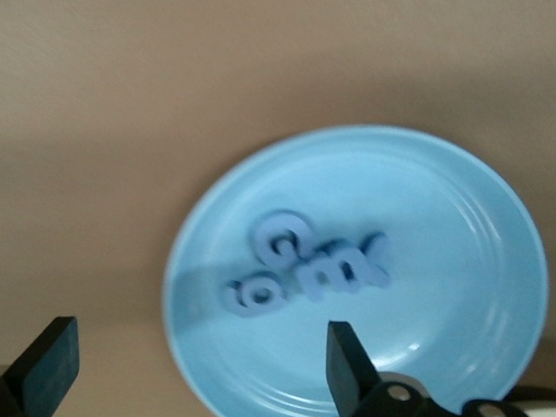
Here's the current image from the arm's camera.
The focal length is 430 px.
> Is the curled blue foam letter @ [284, 236] less than 10 centimeters away from the gripper tips or not?
Yes
> What's the lateral misalignment of the blue plate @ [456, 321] relative to the jaws? No need to be exact.
Right: 14 centimeters
> How far is the blue plate from where the picture was taken? No need to be exact.
24 centimeters
